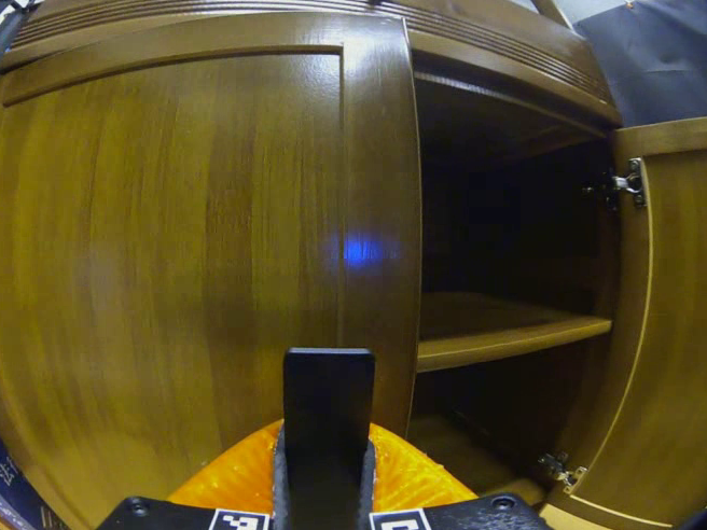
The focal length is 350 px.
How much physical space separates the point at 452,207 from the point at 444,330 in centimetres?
34.6

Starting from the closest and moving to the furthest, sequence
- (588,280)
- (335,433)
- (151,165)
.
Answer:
1. (335,433)
2. (151,165)
3. (588,280)

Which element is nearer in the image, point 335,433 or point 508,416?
point 335,433

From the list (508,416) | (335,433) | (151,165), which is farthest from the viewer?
(508,416)

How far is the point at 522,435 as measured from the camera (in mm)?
390

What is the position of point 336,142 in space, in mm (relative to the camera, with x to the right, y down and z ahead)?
(-7, -63, 147)

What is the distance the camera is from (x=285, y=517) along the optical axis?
0.067m

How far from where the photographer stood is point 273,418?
0.151 meters

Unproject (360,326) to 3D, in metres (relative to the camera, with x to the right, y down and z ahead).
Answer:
(0.003, 0.031, 0.152)

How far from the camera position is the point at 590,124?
0.247 metres

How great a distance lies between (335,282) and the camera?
150mm

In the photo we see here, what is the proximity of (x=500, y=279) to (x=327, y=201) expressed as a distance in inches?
15.65

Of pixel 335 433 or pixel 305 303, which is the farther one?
pixel 305 303

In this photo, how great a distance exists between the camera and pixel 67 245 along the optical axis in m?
0.132

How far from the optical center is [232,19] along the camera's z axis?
13.1 centimetres

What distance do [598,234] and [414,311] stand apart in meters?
0.274

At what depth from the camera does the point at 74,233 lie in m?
0.132

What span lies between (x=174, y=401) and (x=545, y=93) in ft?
1.166

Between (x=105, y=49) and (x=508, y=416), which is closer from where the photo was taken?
(x=105, y=49)

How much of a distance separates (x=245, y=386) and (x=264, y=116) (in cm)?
14.4

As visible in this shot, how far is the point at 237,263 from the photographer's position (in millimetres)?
145

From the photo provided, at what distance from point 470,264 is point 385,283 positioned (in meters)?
0.432

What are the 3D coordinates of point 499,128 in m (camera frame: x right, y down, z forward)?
(0.145, -0.150, 0.293)
